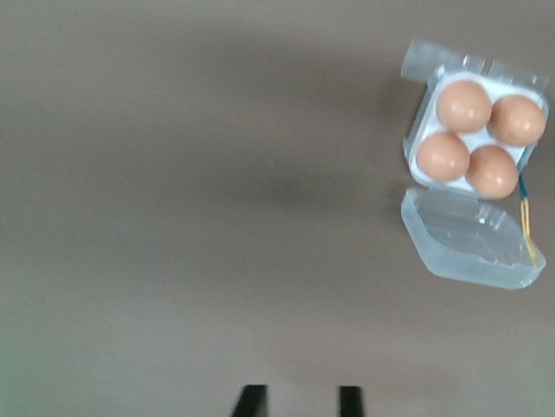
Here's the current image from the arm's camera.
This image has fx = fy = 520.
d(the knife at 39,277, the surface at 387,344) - not in the image
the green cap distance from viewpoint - not found
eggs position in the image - 464,105
